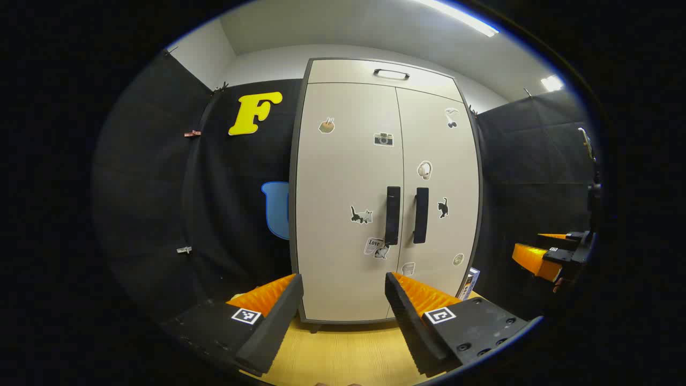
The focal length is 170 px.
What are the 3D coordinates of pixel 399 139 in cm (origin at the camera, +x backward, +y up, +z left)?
(-38.2, 15.6, -13.9)

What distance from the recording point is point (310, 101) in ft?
1.24

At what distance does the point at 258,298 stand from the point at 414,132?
0.47 metres

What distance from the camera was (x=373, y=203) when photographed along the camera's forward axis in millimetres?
381

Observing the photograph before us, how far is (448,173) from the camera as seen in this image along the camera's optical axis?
15.27 inches

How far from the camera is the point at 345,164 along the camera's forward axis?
379 millimetres

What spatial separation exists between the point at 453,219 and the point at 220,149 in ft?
3.35

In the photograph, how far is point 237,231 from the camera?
716mm

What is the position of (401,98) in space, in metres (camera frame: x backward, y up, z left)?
(-0.385, 0.305, -0.164)

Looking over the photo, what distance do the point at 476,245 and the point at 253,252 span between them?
3.061 ft

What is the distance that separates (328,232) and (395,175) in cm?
21.6

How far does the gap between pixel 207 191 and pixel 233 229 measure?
0.851ft

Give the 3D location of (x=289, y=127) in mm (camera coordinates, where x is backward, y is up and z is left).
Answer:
(-736, 374, 254)

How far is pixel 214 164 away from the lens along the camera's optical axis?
0.68 meters

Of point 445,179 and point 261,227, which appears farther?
point 261,227

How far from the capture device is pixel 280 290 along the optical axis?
11.0cm

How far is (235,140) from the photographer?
2.290 ft

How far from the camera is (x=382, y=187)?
0.38 meters

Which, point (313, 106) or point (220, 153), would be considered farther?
point (220, 153)

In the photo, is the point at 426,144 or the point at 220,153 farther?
the point at 220,153

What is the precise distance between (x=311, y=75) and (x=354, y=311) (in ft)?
2.61
